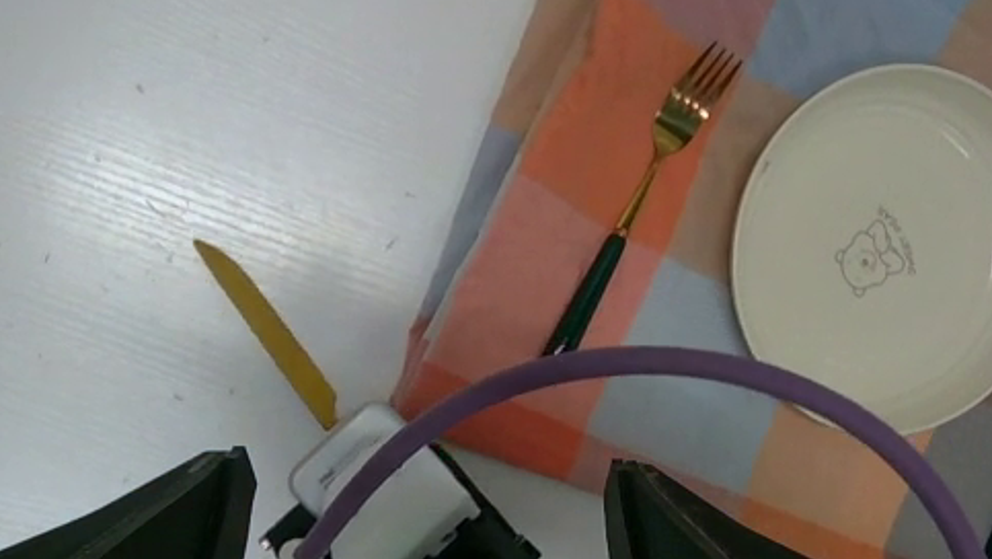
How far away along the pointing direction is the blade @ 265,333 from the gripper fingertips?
about 19.6 cm
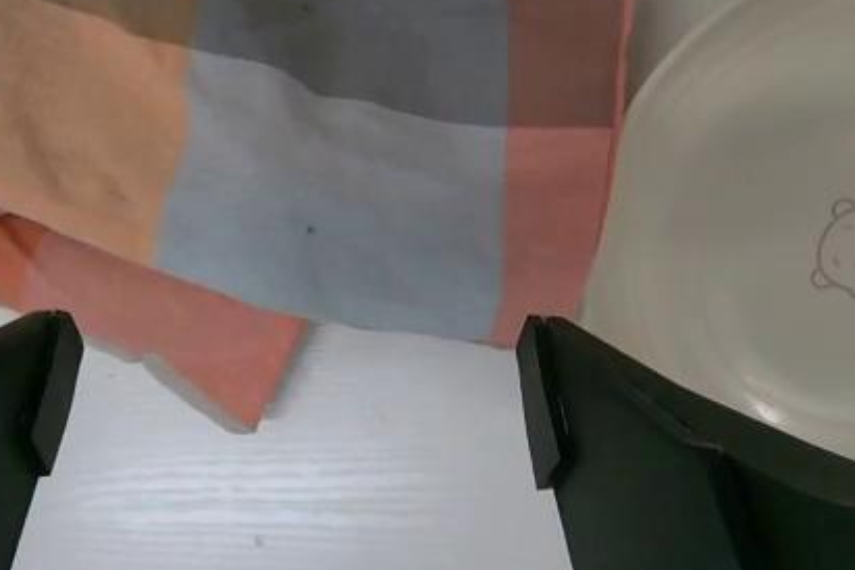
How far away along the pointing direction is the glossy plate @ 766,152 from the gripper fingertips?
about 10.6 cm
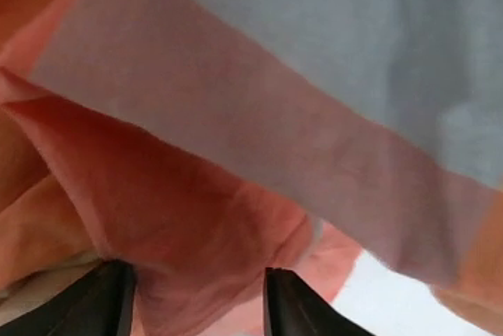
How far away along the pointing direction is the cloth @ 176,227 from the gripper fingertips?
about 0.8 cm
